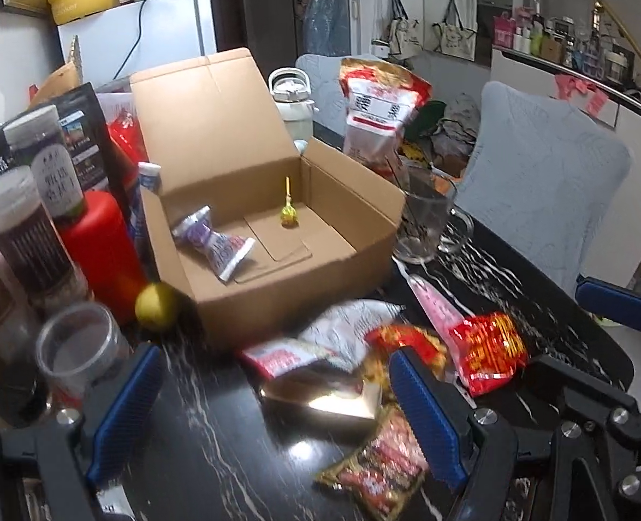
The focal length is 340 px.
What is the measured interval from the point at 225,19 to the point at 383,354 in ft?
13.327

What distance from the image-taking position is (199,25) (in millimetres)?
847

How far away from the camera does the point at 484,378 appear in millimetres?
309

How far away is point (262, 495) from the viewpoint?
0.758 feet

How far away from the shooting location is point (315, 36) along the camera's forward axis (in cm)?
192.9

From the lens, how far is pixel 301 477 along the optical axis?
0.246 m

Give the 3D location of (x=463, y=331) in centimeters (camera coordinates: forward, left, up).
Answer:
(34.4, -16.0, -7.7)

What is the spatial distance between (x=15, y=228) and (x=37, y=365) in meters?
0.114

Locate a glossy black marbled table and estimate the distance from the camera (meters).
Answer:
(231, 498), 0.226 meters

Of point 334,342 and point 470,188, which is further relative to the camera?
point 470,188

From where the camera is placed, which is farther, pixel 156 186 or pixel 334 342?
pixel 156 186

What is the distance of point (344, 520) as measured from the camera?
8.51 inches

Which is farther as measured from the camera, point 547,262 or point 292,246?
point 547,262

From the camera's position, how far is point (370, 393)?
0.267 m

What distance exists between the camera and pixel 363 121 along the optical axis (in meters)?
0.532

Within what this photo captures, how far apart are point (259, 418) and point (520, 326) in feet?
1.087

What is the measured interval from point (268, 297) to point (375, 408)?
5.66 inches

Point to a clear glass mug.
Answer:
[425, 225]

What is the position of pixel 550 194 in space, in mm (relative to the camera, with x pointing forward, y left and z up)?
(660, -564, 153)
